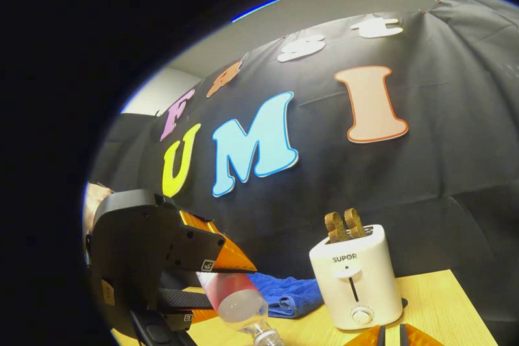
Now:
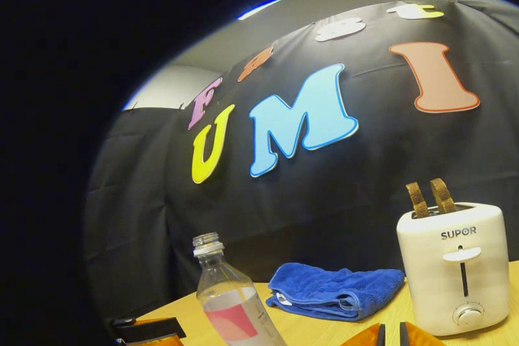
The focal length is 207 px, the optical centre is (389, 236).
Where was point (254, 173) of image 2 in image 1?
[215, 194]
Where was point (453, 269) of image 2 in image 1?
[345, 282]
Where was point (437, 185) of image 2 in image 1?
[346, 216]
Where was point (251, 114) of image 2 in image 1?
[214, 136]
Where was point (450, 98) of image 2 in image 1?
[380, 127]
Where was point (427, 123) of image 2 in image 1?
[358, 151]
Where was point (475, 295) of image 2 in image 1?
[364, 300]
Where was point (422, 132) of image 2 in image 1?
[353, 160]
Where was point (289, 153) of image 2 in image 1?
[243, 178]
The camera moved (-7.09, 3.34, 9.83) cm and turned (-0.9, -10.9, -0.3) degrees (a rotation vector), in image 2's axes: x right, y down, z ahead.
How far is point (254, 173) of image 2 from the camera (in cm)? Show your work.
Same point in image 1: (215, 194)
Lens distortion: too large to triangulate
Depth ≈ 46.7 cm
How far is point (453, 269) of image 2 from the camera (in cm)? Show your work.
Same point in image 1: (345, 282)
Lens distortion: too large to triangulate
Depth ≈ 19.5 cm
